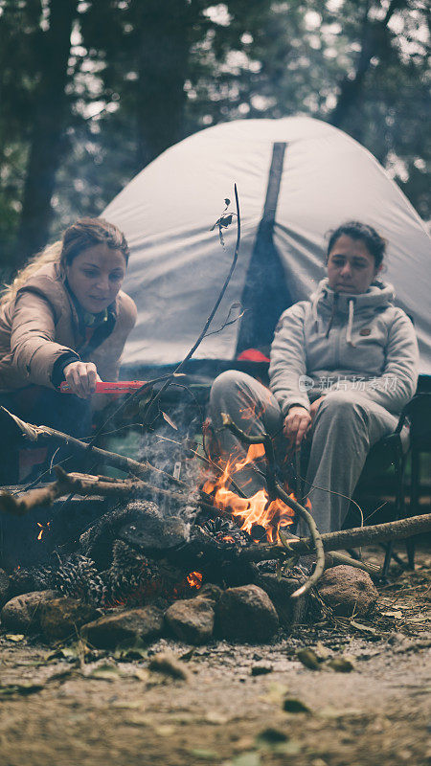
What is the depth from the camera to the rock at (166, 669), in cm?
168.9
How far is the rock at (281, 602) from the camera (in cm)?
216.6
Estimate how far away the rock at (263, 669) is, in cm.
171.2
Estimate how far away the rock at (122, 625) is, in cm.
191.0
